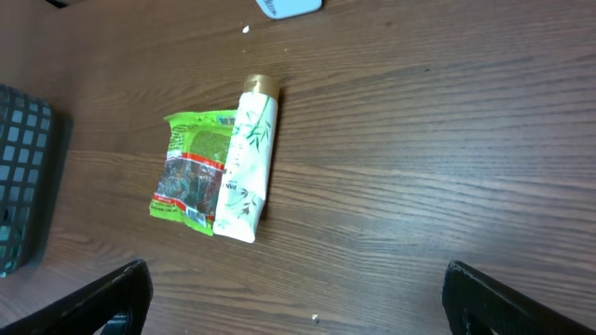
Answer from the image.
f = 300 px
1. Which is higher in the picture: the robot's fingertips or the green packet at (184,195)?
the green packet at (184,195)
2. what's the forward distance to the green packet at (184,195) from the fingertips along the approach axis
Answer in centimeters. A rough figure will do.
30 cm
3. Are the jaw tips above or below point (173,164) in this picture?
below
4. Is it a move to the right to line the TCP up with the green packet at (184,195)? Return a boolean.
false
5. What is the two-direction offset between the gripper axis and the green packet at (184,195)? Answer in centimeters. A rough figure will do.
16 cm left and 14 cm down
